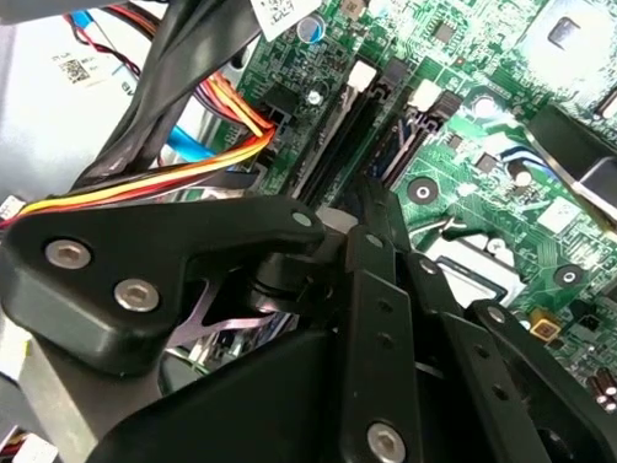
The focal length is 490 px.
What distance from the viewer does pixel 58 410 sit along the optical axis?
0.234ft

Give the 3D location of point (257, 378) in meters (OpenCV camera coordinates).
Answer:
(-0.008, 0.023, 0.075)

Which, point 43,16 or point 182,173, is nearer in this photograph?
point 43,16

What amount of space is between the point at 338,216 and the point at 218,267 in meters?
0.05

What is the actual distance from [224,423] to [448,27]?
144mm

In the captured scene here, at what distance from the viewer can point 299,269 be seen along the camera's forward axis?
0.11 meters

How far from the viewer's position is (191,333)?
3.96 inches

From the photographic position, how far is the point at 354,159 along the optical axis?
0.18 m

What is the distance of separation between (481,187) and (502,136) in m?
0.02

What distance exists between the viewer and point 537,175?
0.591ft

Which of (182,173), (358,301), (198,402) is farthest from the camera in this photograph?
(182,173)

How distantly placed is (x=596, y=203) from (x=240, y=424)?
0.10 meters

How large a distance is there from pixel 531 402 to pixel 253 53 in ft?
0.45

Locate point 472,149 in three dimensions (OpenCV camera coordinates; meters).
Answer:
(0.061, -0.031, 0.178)

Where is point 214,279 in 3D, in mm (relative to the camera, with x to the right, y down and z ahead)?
(-20, 10, 103)

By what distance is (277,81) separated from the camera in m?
0.17

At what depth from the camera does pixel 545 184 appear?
0.18 m

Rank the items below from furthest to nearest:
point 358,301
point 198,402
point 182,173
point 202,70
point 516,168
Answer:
point 516,168 → point 182,173 → point 202,70 → point 358,301 → point 198,402

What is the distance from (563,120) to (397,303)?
0.08 metres

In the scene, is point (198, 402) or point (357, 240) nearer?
point (198, 402)

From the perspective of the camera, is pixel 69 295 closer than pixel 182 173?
Yes

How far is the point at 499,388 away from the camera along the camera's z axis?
0.09 metres

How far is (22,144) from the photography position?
22.1cm
